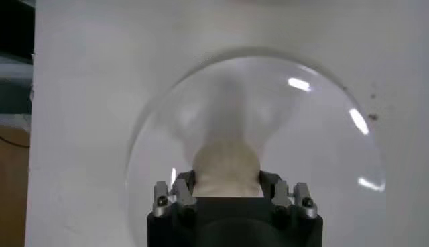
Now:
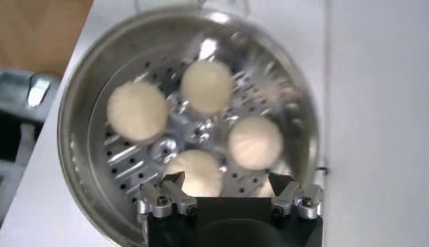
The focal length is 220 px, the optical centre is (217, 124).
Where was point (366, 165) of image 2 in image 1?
out of view
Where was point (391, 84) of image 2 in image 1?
out of view
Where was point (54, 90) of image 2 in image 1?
out of view
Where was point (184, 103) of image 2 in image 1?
out of view
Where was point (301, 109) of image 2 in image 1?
out of view
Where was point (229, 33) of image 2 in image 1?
out of view
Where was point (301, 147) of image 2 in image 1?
out of view
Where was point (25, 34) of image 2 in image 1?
out of view
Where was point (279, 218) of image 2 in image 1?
on the gripper
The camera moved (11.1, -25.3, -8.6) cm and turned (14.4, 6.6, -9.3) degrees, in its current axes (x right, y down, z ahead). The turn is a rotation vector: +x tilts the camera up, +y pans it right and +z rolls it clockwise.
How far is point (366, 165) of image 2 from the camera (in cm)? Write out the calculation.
Match in image 1: out of view, so can't triangulate
Depth ≈ 53.6 cm
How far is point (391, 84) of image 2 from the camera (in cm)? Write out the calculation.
Match in image 1: out of view, so can't triangulate
Depth ≈ 61.8 cm
